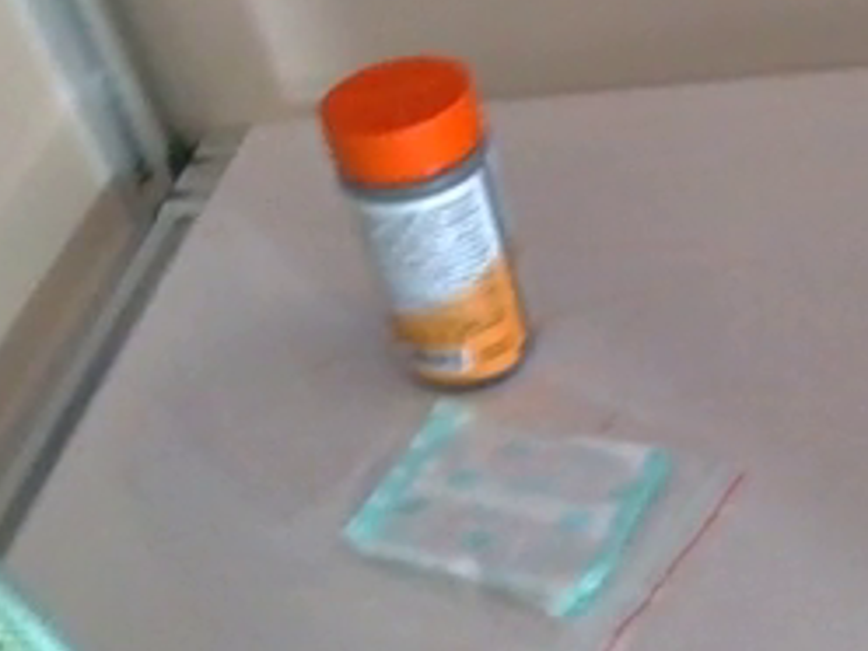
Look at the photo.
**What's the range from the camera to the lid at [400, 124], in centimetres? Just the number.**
43.1

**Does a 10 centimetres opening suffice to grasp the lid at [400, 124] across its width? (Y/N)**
Y

